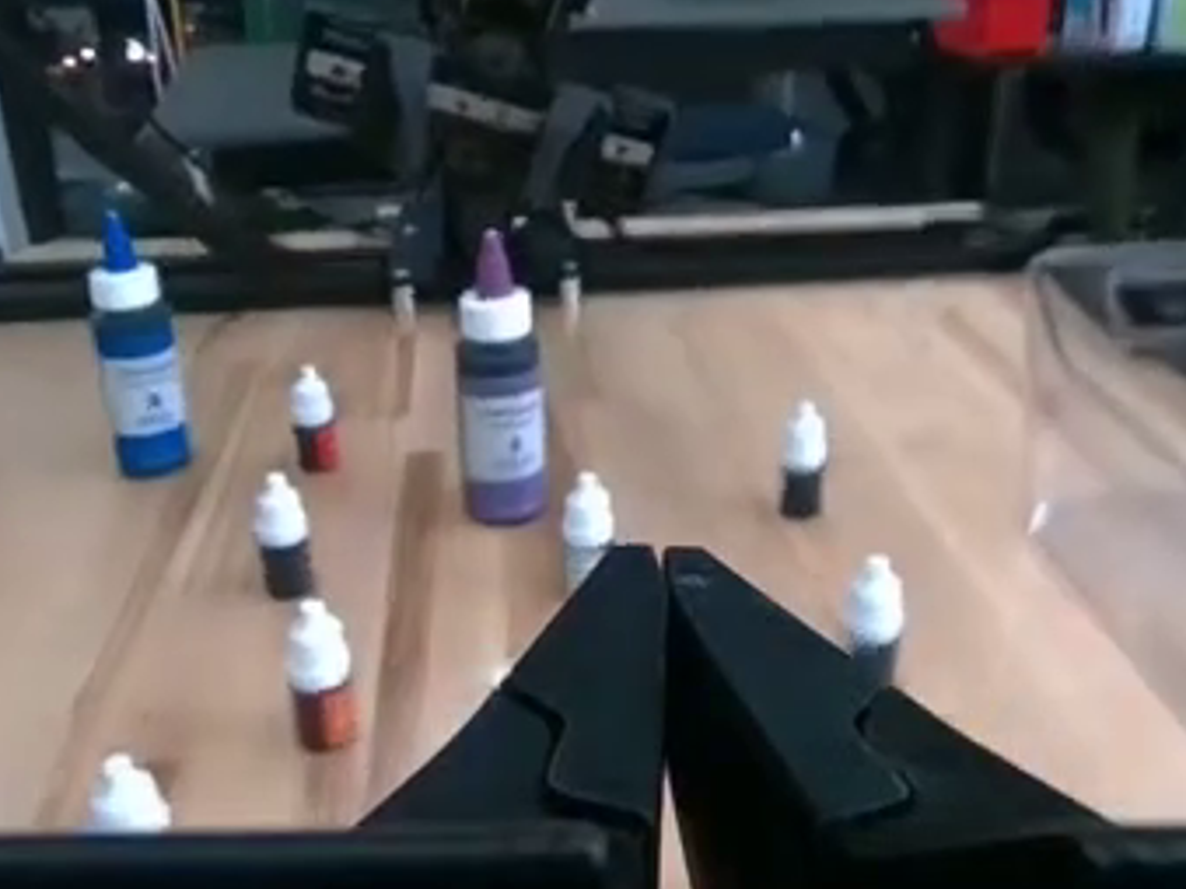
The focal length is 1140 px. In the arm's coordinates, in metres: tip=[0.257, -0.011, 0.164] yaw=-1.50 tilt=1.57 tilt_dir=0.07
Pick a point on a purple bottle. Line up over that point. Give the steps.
Purple bottle: pixel (498, 355)
Going straight down, the gripper lands: below the picture
Gap right in the picture ≈ -0.037 m
Gap up in the picture ≈ 0.327 m
Picture right, in the arm's axes = (cos(yaw), sin(yaw)) = (cos(-1.50), sin(-1.50)) = (0.071, -0.997)
Picture up, in the arm's axes = (-sin(yaw), cos(yaw)) = (0.997, 0.071)
Move = gap right * picture right + gap up * picture up = -0.037 * (0.071, -0.997) + 0.327 * (0.997, 0.071) = (0.323, 0.060) m
Target = tip + move = (0.257, -0.011) + (0.323, 0.060) = (0.580, 0.049) m
Length of the move = sqrt(0.323^2 + 0.060^2) = 0.329 m
Lined up to begin with (within 0.02 m)? 0.329 >= 0.02, so no
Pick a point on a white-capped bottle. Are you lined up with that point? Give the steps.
White-capped bottle: pixel (586, 502)
Going straight down, the gripper lands: below the picture
Gap right in the picture ≈ -0.005 m
Gap up in the picture ≈ 0.273 m
Picture right, in the arm's axes = (cos(yaw), sin(yaw)) = (cos(-1.50), sin(-1.50)) = (0.071, -0.997)
Picture up, in the arm's axes = (-sin(yaw), cos(yaw)) = (0.997, 0.071)
Move = gap right * picture right + gap up * picture up = -0.005 * (0.071, -0.997) + 0.273 * (0.997, 0.071) = (0.272, 0.024) m
Target = tip + move = (0.257, -0.011) + (0.272, 0.024) = (0.529, 0.013) m
Length of the move = sqrt(0.272^2 + 0.024^2) = 0.273 m
Lined up (within 0.02 m)? 0.273 >= 0.02, so no
